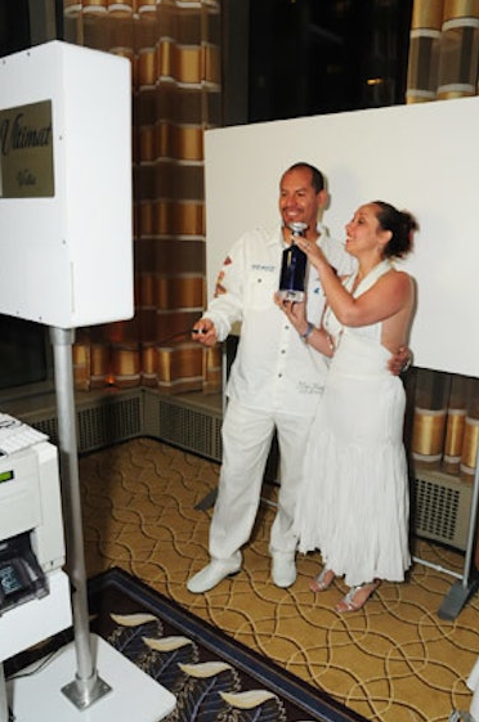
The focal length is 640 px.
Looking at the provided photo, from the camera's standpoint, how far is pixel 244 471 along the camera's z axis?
2.13m

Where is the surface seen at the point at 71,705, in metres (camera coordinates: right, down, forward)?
(-0.43, 0.89, 1.63)

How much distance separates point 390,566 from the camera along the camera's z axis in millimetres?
1986

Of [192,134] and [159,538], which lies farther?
[192,134]

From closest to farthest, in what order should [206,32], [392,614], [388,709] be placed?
[388,709] < [392,614] < [206,32]

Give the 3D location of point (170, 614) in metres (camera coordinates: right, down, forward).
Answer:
(-0.22, 0.81, 2.03)

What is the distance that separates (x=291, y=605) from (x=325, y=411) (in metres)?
0.68

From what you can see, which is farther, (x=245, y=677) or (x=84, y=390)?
(x=84, y=390)

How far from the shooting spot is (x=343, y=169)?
2.13 m

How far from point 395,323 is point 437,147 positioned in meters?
0.54

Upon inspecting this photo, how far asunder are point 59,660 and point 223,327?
111 centimetres

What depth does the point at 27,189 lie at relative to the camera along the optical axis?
4.40 ft

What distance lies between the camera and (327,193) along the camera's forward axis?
2.18 metres

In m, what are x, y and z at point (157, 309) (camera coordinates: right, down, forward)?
(-0.43, -0.27, 3.38)

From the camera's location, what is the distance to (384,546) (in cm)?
198

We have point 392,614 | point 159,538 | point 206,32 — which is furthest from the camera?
point 206,32

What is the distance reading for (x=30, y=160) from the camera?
4.33 ft

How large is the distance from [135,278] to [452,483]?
6.27ft

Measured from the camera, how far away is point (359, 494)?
196cm

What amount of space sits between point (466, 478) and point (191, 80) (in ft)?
7.23

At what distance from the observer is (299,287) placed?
1.91 metres

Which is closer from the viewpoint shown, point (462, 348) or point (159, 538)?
point (462, 348)

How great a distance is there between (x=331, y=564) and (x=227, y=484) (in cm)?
43
